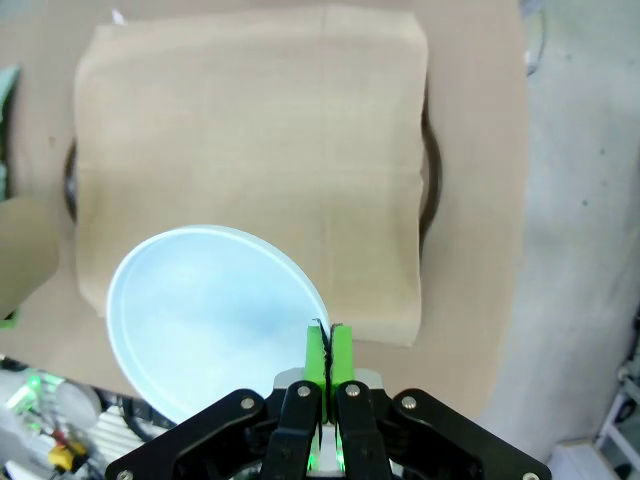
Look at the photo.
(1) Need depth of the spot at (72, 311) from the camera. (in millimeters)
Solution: 425 mm.
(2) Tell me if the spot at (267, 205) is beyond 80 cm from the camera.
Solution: No.
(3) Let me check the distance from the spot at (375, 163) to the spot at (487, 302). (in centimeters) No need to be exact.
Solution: 20 cm.
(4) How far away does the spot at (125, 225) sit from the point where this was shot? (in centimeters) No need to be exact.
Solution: 39 cm.
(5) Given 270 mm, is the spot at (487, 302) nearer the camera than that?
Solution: No.
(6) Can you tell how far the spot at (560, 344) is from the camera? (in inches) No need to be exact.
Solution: 53 in.
